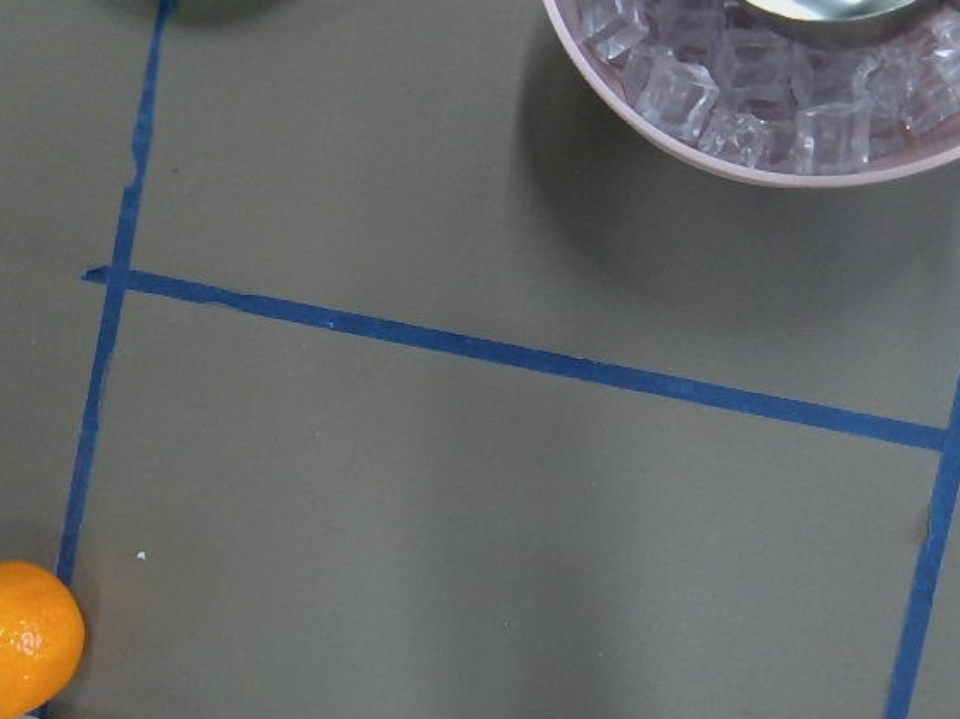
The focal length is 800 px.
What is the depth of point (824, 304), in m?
0.35
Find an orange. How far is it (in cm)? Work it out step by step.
Pixel: (30, 628)
Endpoints: (29, 564), (29, 711)
Size in pixels = 711 - 564 = 147 px
Physical size ≈ 6.7 cm
Distance from the camera = focal length * physical size / size in pixels = 800 * 6.7 / 147 = 36.5 cm
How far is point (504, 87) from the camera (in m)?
0.37
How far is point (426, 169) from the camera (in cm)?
37.7
